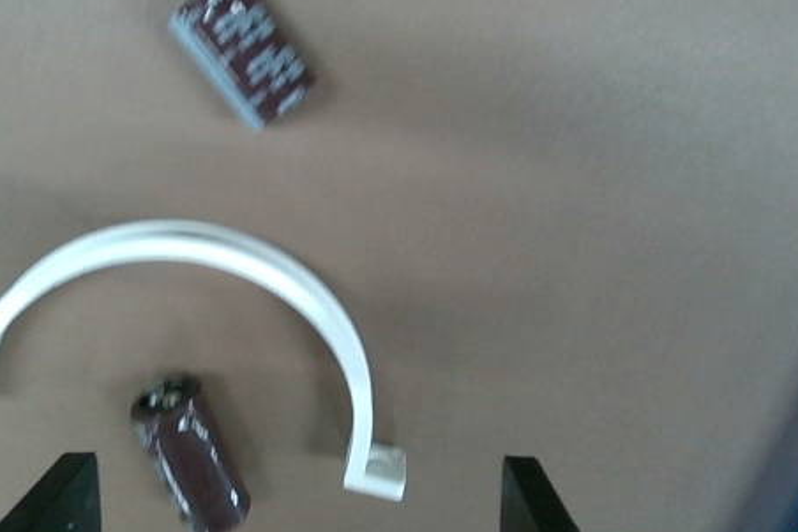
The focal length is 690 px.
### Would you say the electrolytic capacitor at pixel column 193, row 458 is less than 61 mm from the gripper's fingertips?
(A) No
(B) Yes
(A)

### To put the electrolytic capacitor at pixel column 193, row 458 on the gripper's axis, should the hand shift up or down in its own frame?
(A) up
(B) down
(B)

